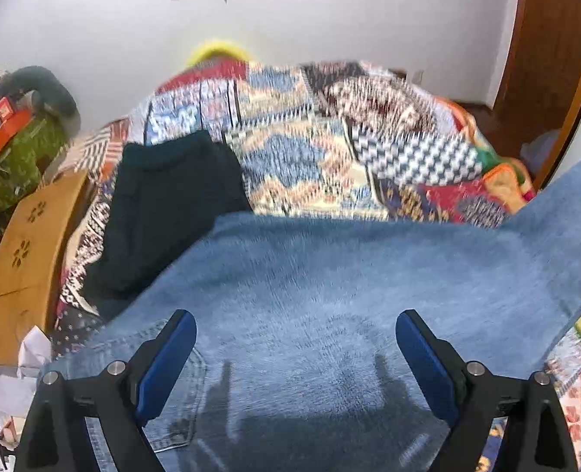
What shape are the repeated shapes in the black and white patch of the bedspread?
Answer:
They are small squares, laid out like a checkerboard.
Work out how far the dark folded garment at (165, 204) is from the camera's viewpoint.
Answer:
0.333 meters
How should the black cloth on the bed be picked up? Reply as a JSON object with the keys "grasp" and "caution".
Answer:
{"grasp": "pinch a fold or edge of the black cloth and lift slowly", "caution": "avoid catching the bedspread or the blue fabric next to it"}
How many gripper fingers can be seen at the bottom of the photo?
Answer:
Two fingers
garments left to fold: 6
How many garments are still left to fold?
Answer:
6 garments
